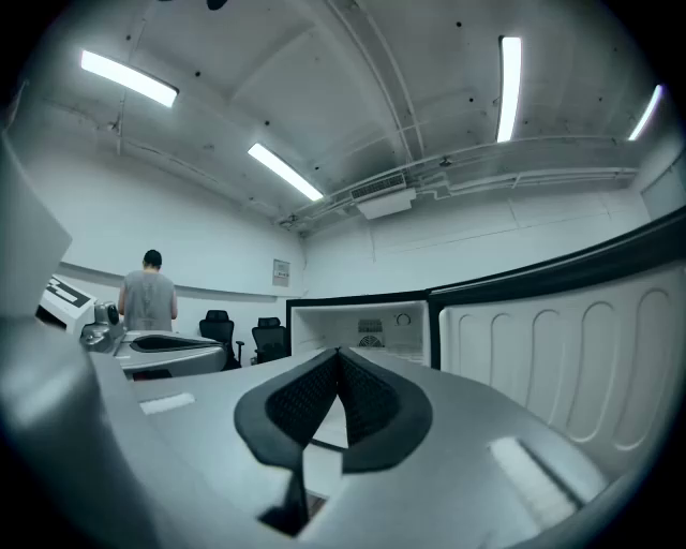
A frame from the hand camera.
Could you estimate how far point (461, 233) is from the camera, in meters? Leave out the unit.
2.16
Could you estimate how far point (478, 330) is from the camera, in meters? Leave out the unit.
0.20
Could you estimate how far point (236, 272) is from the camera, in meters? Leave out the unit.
2.48
